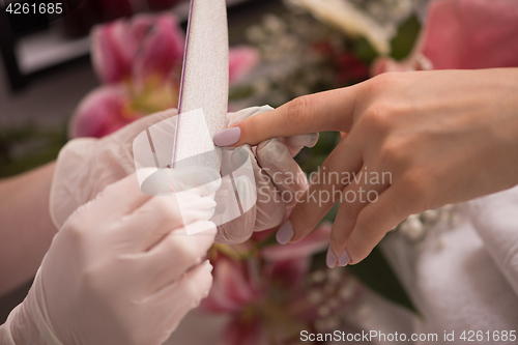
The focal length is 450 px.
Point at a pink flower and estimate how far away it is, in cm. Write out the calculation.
Pixel: (140, 73)
Edge pixels: (69, 126), (250, 48)
Size in the image = √((250 − 69)² + (126 − 48)²) = 197 px
Physical size ≈ 14.0 cm
Depth = focal length × physical size ÷ size in the image = 450 × 14.0 ÷ 197 = 32.0 cm
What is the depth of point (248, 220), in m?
0.211
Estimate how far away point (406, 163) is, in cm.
19.2
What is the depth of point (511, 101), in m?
0.196
